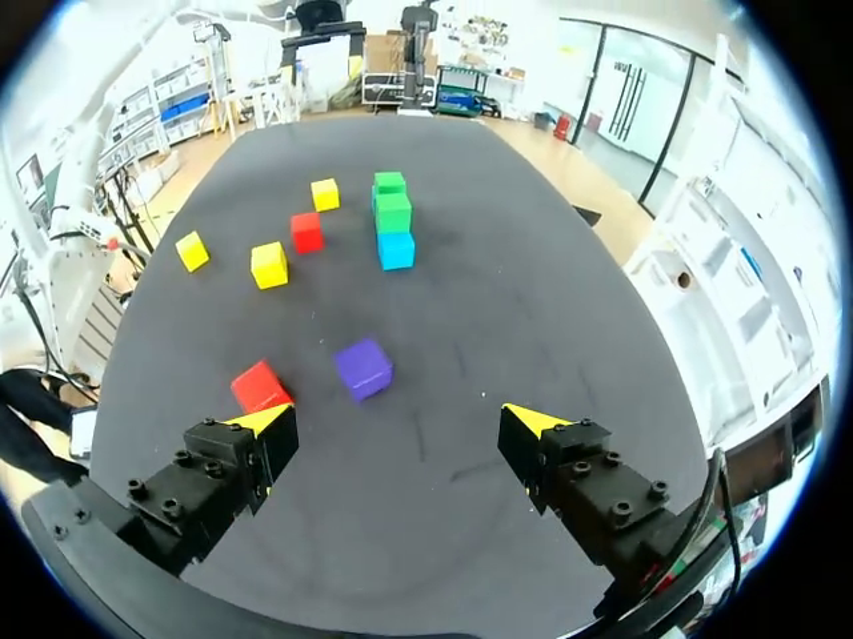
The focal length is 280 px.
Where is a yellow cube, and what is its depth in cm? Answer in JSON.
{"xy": [268, 258], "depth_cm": 23.7}
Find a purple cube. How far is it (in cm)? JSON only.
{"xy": [365, 369], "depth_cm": 18.1}
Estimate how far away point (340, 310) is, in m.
0.245
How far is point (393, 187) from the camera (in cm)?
27.4
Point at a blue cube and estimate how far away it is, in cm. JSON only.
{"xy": [395, 245], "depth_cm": 25.9}
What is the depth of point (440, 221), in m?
0.332
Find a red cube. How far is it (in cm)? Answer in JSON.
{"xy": [307, 229], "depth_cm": 26.7}
